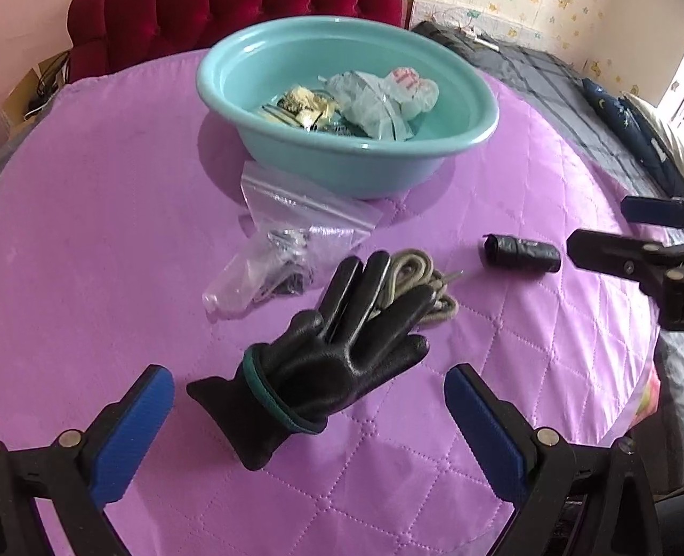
Of point (487, 306) and point (273, 102), the one with the larger depth is point (273, 102).
Of point (504, 38) and point (396, 372), the one with the larger depth is point (504, 38).
Of point (327, 440) and point (128, 411), the one with the larger depth is point (327, 440).
The estimated depth of point (136, 315) from the camera is 20.6 centimetres.
